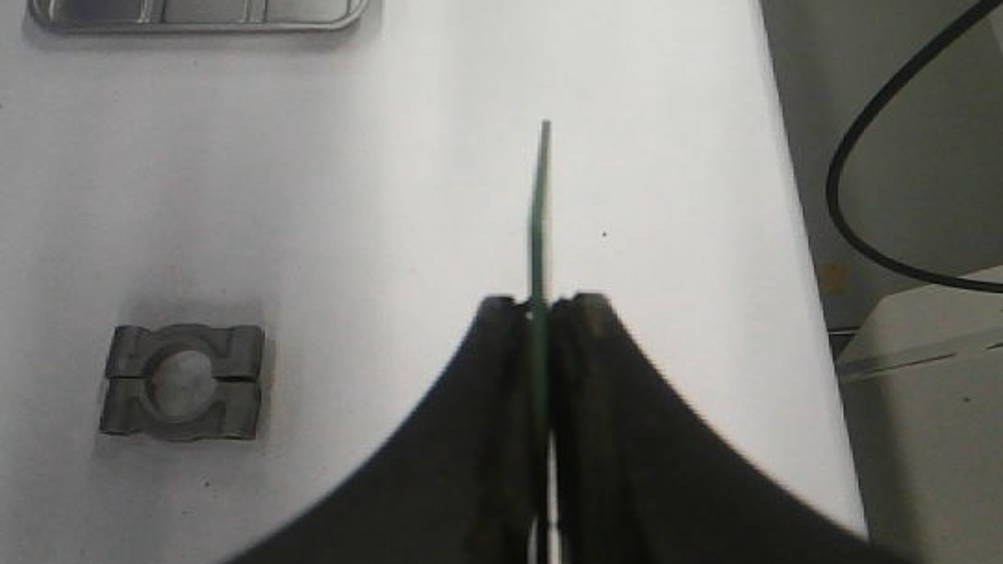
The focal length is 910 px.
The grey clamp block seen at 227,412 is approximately 5.1 centimeters in width.
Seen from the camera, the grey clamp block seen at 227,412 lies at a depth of 31.6 centimeters.
